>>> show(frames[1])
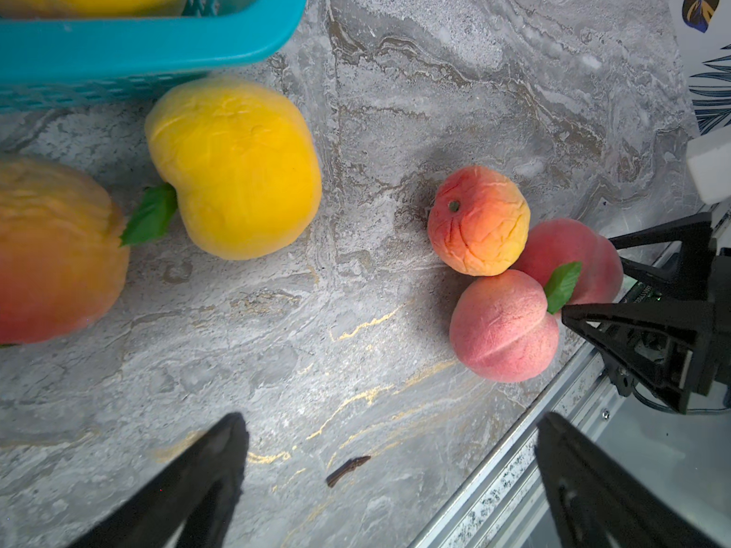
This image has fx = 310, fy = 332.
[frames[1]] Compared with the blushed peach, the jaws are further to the left in the image.
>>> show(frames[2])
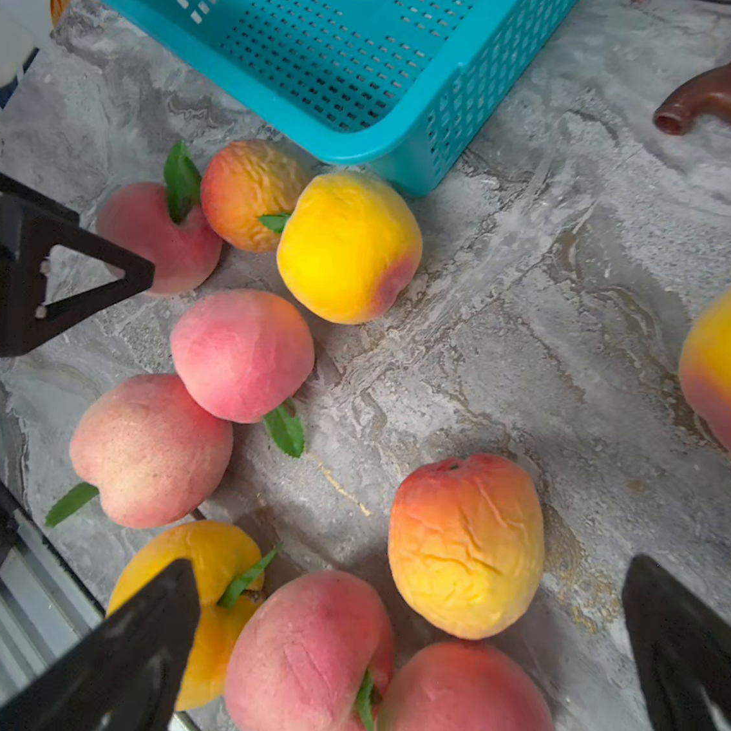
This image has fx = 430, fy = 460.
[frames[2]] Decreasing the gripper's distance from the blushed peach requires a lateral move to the left.
